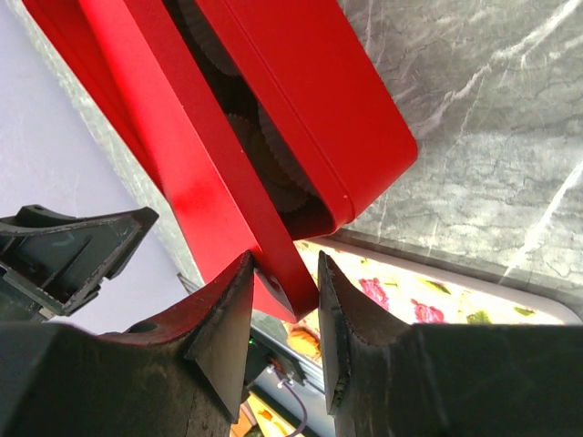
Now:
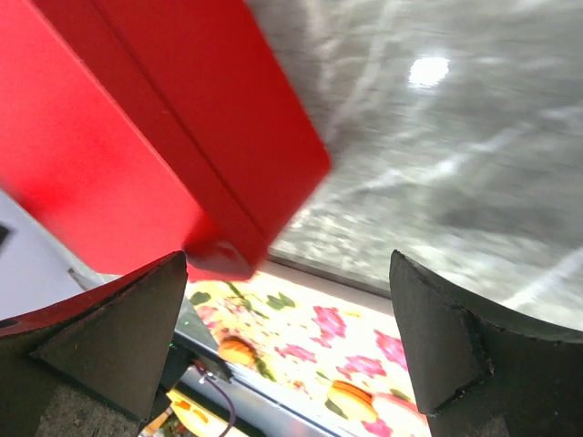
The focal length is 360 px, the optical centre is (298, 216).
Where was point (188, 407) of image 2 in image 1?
[270, 417]
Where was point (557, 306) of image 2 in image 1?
[562, 250]
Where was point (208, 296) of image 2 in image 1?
hidden
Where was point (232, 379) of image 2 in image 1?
[305, 381]
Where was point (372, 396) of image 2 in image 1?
hidden
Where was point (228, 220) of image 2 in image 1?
moved
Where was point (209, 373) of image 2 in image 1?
[286, 376]
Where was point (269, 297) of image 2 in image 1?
hidden
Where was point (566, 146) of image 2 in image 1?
[520, 84]
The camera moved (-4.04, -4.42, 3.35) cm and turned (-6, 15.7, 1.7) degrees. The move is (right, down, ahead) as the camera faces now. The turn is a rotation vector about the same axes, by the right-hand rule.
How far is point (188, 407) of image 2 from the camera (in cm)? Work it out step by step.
Match in image 1: (270, 417)
Lens distortion: small
Without the rotation = (270, 417) rotated by (6, -15.7, -1.7) degrees = (176, 382)
Shift in y = 382 - 407 = -25 px
Pixels from centre = 382 - 216 = 166 px
Depth = (focal length × move down - pixels from centre × move ahead) / shift = (360 × (-4.42) - 166 × 3.35) / (-25) = (-1591.2 - 556.1) / (-25) = -2147.3 / (-25) = 85.9 cm
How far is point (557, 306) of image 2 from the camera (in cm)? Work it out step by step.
Match in image 1: (562, 250)
Lens distortion: small
Without the rotation = (562, 250) rotated by (6, -15.7, -1.7) degrees = (433, 205)
Shift in x = 433 - 557 = -124 px
Pixels from centre = 433 - 298 = 135 px
Depth = (focal length × move right - pixels from centre × move ahead) / shift = (360 × (-4.04) - 135 × 3.35) / (-124) = (-1454.4 - 452.25) / (-124) = -1906.65 / (-124) = 15.4 cm
